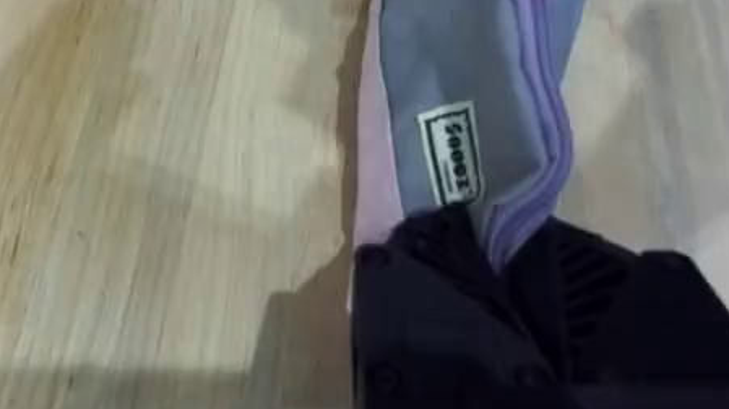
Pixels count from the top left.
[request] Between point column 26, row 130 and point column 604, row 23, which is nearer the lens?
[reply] point column 26, row 130
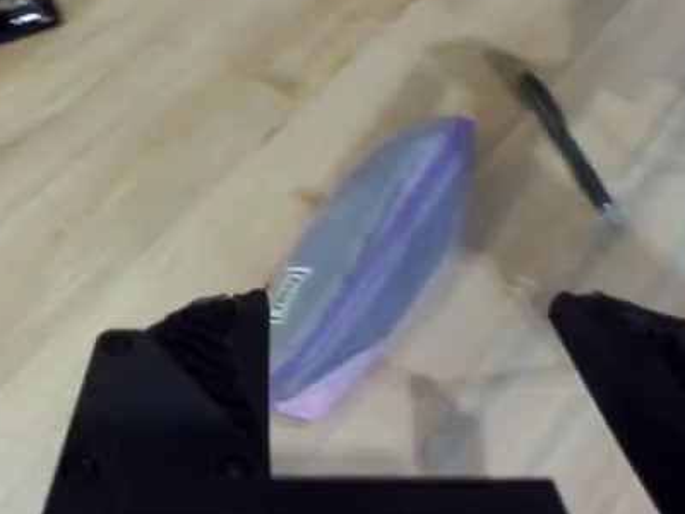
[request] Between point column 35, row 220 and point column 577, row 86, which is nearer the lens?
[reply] point column 35, row 220
